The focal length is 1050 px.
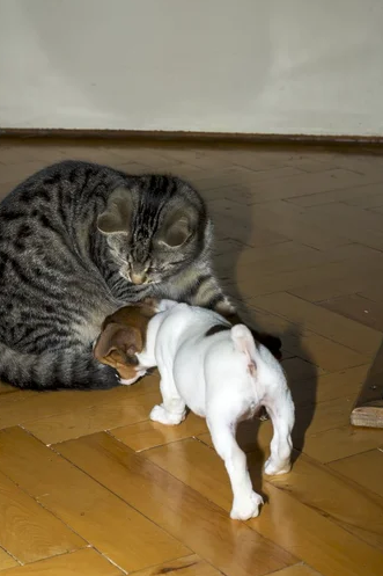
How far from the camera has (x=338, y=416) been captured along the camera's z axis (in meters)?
2.51

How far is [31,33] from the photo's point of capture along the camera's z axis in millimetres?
5237

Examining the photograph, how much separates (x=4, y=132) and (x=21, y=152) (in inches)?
16.3

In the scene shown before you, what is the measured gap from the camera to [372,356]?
9.31 feet

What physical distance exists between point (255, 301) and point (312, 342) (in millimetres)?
357

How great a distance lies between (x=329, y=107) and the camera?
16.5ft

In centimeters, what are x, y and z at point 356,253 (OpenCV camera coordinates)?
(58, -12, 367)

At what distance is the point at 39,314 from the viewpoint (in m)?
2.77

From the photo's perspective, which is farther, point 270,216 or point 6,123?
point 6,123

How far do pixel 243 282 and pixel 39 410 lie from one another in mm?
1039

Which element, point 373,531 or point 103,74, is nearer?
point 373,531

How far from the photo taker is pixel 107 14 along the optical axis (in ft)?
16.8

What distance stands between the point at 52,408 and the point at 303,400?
2.03 feet

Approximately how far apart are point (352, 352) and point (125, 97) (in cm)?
272

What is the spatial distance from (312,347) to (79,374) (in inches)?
26.8

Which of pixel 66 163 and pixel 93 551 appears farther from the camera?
pixel 66 163

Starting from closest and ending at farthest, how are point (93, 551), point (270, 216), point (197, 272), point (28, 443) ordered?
point (93, 551) → point (28, 443) → point (197, 272) → point (270, 216)

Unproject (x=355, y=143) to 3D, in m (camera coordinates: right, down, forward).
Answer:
(0.79, -0.69, 5.06)

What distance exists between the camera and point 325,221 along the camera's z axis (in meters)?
4.03

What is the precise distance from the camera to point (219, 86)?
16.7 ft

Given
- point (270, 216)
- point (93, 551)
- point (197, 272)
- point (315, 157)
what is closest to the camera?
point (93, 551)

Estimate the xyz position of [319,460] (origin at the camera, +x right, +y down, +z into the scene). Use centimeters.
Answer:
(28, 38, 231)

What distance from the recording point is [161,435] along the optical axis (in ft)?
8.06
